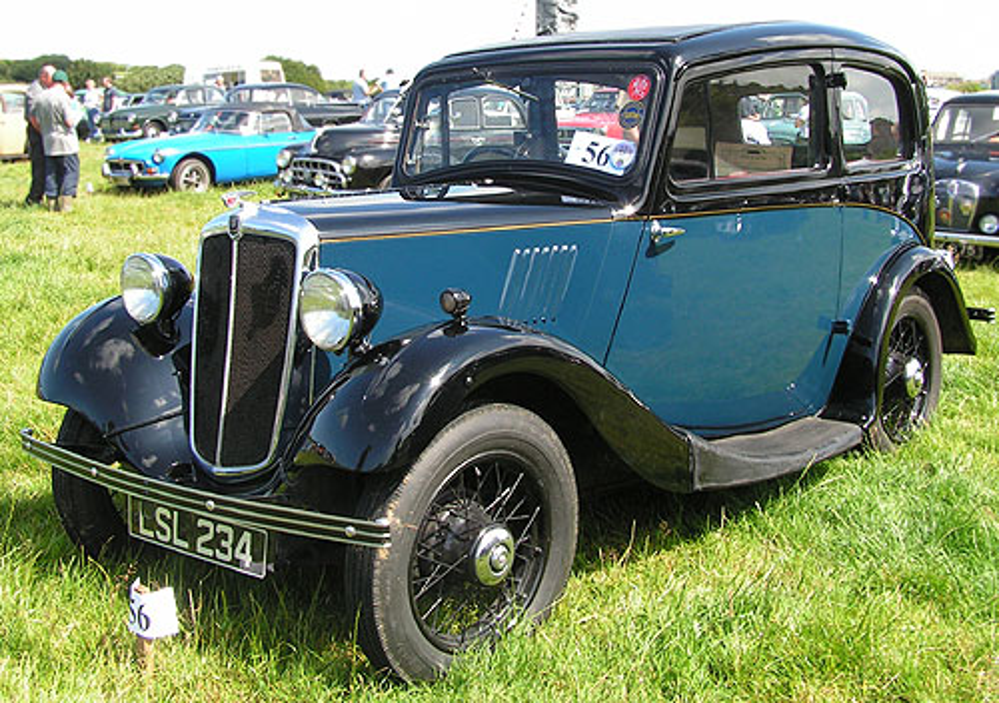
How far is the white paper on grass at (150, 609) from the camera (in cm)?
244.7
